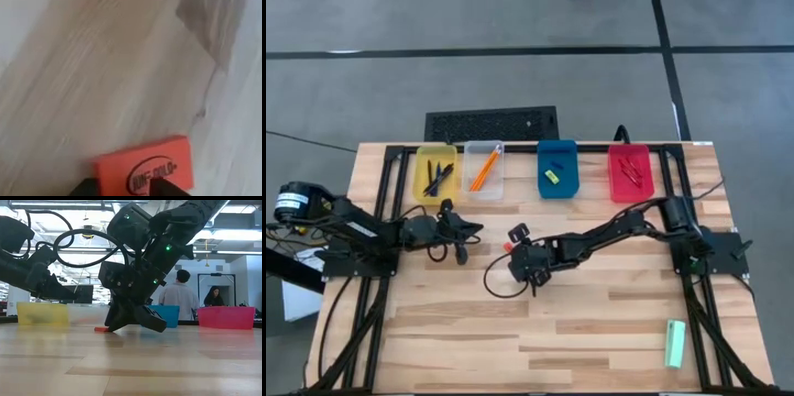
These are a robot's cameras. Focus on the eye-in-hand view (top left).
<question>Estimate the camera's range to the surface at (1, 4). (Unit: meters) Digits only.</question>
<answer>0.089</answer>
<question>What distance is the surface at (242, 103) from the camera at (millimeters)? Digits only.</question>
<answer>167</answer>
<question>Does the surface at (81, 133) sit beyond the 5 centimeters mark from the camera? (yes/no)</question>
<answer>Yes</answer>
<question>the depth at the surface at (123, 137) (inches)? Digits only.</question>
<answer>4.6</answer>
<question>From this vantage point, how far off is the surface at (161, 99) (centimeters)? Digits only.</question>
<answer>13.0</answer>
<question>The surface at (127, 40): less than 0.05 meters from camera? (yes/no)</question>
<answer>No</answer>
